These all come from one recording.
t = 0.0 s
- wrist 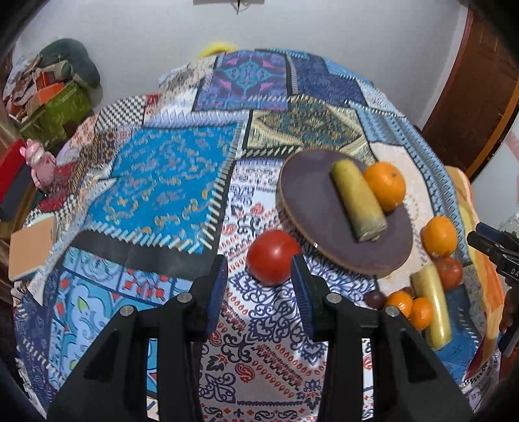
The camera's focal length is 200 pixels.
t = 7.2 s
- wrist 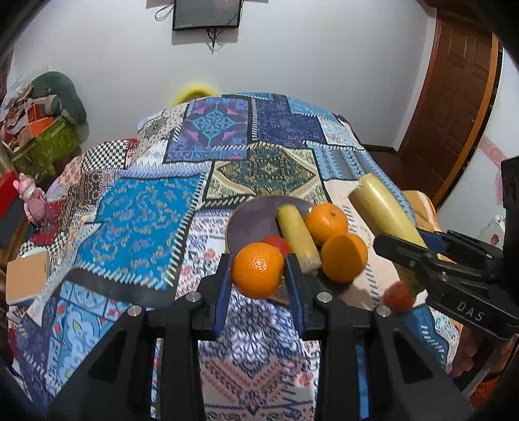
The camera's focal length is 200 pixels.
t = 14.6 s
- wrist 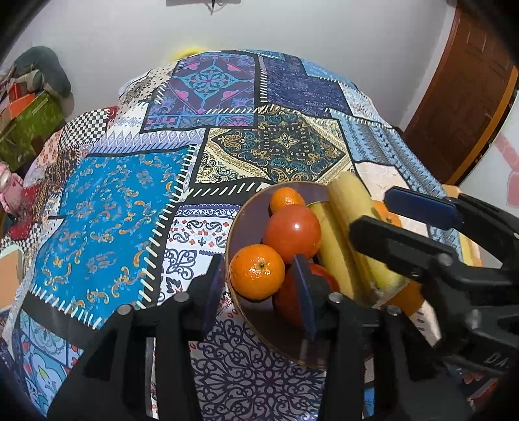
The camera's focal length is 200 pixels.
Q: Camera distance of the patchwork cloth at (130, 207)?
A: 7.6 inches.
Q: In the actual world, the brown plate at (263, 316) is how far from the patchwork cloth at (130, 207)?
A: 7.1 inches.
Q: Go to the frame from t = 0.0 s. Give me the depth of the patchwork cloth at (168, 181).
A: 9.3 inches.
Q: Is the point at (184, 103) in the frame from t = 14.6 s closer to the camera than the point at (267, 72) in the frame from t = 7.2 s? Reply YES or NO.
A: YES.
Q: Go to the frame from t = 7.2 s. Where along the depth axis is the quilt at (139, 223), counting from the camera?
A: 11.1 inches.
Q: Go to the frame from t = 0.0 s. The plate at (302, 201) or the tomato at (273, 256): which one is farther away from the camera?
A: The plate.
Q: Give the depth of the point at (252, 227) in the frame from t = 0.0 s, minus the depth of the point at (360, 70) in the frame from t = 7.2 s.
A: -39.1 inches.
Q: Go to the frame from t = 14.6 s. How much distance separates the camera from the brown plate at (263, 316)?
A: 5.0 inches.
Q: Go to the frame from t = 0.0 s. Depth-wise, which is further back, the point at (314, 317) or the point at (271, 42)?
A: The point at (271, 42).
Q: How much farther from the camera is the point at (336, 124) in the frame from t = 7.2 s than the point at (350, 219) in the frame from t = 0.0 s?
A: 14.5 inches.
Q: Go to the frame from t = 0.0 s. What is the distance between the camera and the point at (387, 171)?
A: 8.5 inches.
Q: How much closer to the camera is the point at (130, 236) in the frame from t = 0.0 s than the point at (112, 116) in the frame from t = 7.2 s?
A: 32.5 inches.
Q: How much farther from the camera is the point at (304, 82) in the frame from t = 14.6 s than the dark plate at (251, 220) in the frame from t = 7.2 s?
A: 3.9 inches.
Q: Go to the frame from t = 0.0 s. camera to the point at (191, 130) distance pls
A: 13.5 inches.
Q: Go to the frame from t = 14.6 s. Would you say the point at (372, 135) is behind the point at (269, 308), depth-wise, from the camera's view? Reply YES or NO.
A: YES.
